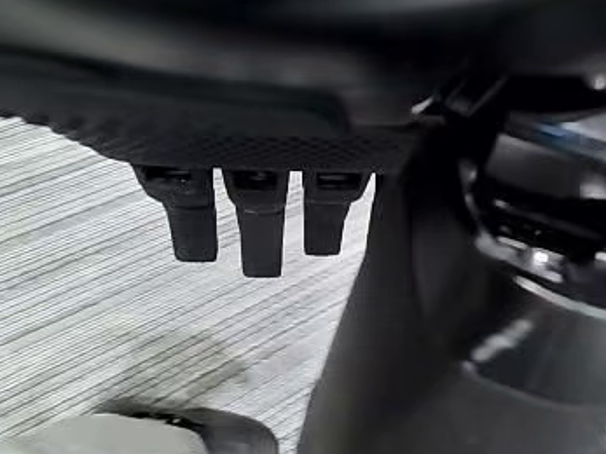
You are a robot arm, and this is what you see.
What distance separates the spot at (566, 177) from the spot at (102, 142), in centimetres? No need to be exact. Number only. 7
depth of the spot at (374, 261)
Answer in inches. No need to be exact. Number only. 3
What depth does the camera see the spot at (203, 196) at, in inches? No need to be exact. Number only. 6
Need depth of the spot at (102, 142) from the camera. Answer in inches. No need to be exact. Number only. 3
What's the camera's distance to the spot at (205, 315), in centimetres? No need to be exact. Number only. 61
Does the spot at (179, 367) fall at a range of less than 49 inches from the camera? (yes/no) yes
